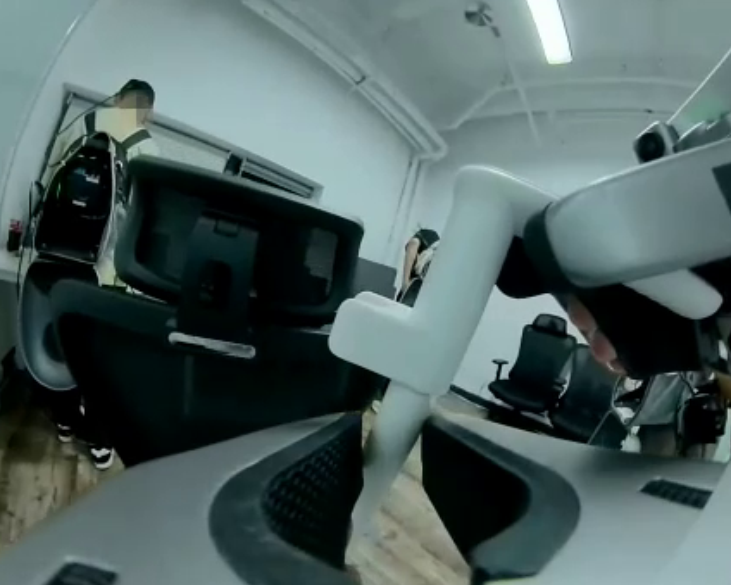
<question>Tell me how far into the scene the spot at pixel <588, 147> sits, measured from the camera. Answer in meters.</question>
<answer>1.79 metres</answer>
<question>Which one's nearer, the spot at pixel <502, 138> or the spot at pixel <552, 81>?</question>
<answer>The spot at pixel <552, 81></answer>
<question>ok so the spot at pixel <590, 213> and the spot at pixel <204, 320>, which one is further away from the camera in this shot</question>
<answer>The spot at pixel <204, 320></answer>
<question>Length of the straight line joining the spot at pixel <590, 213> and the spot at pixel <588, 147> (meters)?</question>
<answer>3.05 metres</answer>
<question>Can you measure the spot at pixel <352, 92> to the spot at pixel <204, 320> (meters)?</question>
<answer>2.63 metres</answer>
